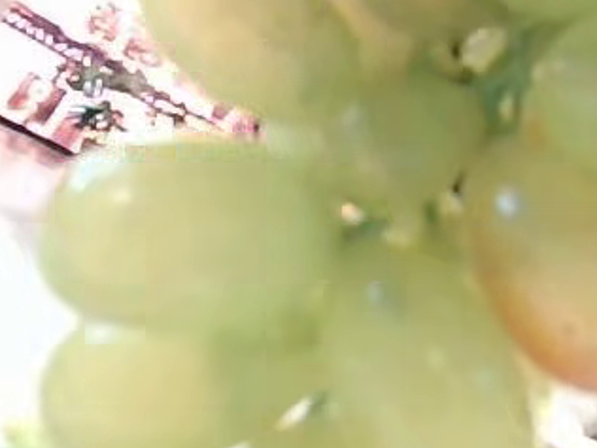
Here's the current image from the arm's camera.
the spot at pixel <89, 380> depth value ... 9 centimeters
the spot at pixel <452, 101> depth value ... 9 centimeters
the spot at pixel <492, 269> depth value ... 8 centimeters
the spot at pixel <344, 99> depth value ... 9 centimeters
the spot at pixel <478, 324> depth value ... 8 centimeters
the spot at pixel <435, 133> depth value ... 9 centimeters
